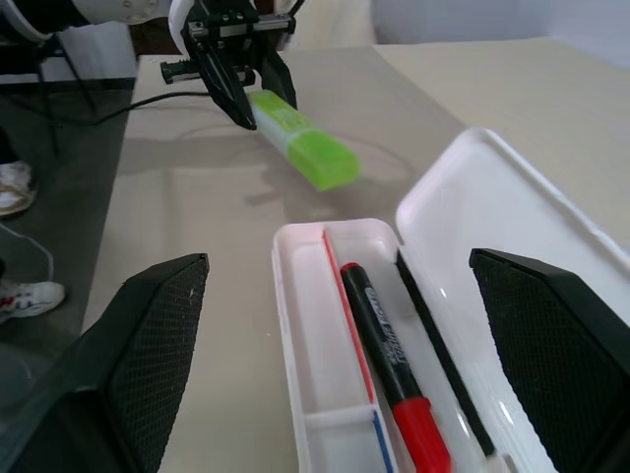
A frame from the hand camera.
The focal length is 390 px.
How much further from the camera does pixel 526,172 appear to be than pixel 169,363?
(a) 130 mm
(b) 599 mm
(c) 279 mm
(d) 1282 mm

a

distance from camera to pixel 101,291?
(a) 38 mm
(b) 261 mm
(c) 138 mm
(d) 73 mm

b

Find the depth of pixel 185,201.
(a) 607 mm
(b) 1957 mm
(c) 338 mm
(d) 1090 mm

c

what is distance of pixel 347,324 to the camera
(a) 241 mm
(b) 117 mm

a

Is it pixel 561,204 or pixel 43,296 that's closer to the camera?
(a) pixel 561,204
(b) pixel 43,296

a

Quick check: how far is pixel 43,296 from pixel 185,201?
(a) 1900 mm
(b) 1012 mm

b

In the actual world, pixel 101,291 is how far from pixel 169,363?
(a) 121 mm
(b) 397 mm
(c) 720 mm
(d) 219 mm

d

